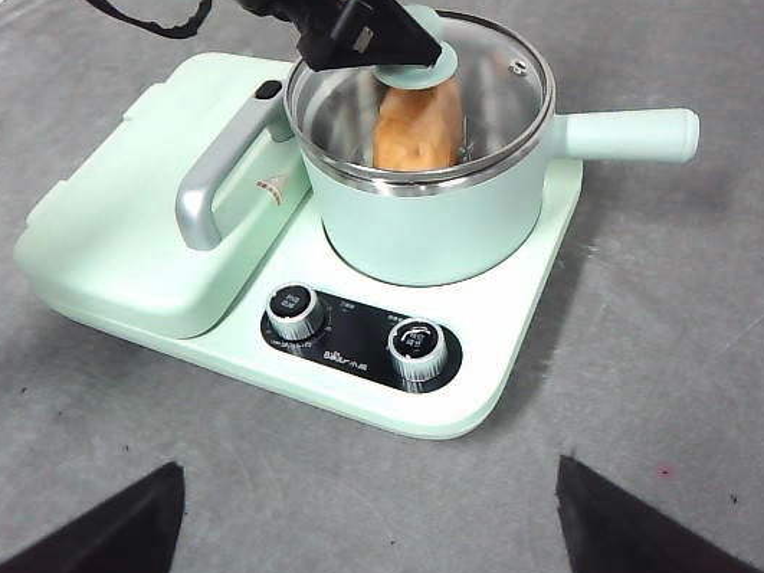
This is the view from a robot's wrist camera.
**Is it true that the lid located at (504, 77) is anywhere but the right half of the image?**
no

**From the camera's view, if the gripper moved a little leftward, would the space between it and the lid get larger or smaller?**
larger

